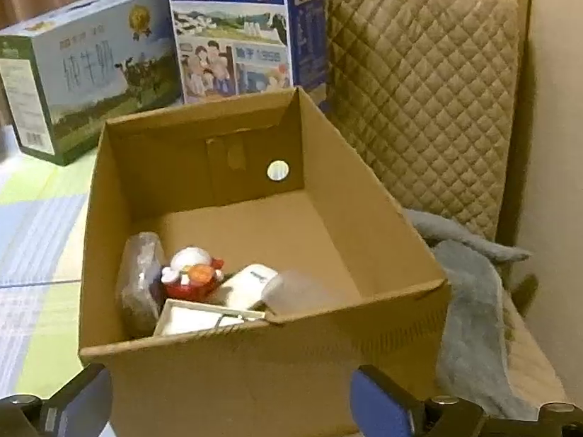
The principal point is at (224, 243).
Determine the 3D coordinates of the figurine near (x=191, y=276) in the camera frame, defined as x right, y down, z forward, and express them in centimetres. (-3.3, 2.5, 45.5)
